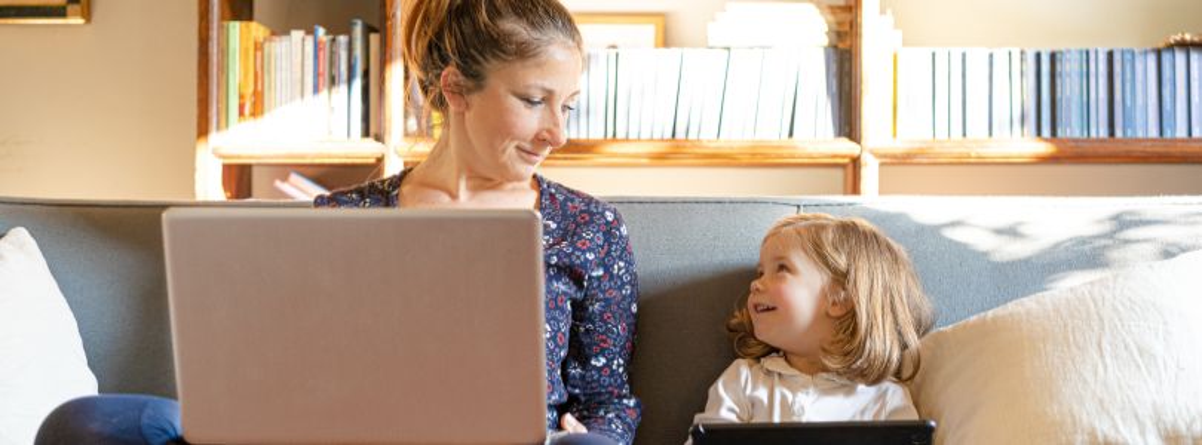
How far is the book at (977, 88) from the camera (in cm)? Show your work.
Edge pixels: (977, 49), (977, 138)
Real span ≈ 17.9 cm
Span in the image = 138 - 49 = 89 px
Focal length ≈ 1230 px
Depth = focal length * real span / span in the image = 1230 * 17.9 / 89 = 247.4 cm
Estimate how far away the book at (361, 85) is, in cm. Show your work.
Edge pixels: (361, 19), (358, 138)
Real span ≈ 24.7 cm
Span in the image = sqrt((361 - 358)^2 + (138 - 19)^2) = 119 px
Depth = focal length * real span / span in the image = 1230 * 24.7 / 119 = 255.3 cm
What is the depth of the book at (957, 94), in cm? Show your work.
Edge pixels: (957, 51), (957, 138)
Real span ≈ 17.5 cm
Span in the image = 138 - 51 = 87 px
Depth = focal length * real span / span in the image = 1230 * 17.5 / 87 = 247.4 cm
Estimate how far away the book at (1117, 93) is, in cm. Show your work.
Edge pixels: (1116, 48), (1116, 137)
Real span ≈ 17.6 cm
Span in the image = 137 - 48 = 89 px
Depth = focal length * real span / span in the image = 1230 * 17.6 / 89 = 243.2 cm
